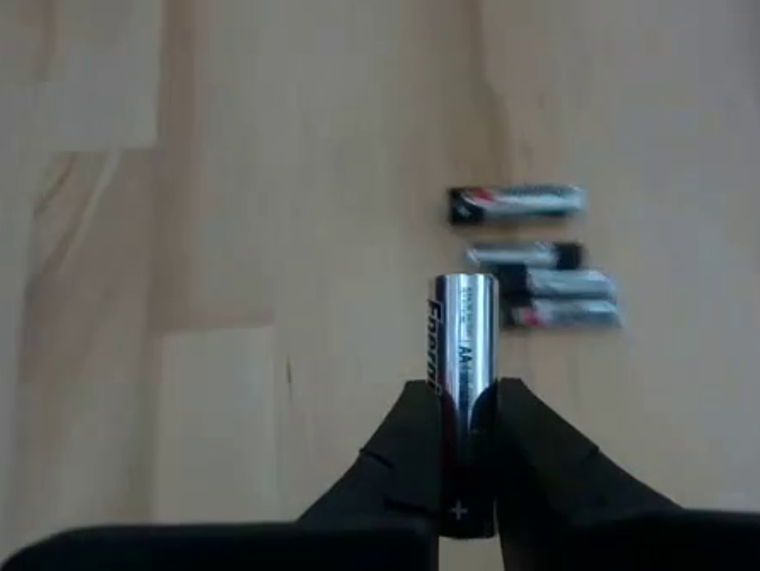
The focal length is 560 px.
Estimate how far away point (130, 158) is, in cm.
21.9
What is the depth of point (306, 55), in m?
0.233
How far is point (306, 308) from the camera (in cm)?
20.2
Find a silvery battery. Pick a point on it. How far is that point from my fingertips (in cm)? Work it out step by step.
Where the fingertips would meet: pixel (456, 405), depth ≈ 10.9 cm
Silvery battery: pixel (547, 255), depth ≈ 19.9 cm
Forward = object depth - fingertip depth = 19.9 - 10.9 = 9.0 cm
Right of the fingertips ≈ 4.1 cm
Down from the fingertips ≈ -3.8 cm
Total distance = √(forward² + right² + down²) = √(9.0² + 4.1² + (-3.8)²) = 10.6 cm
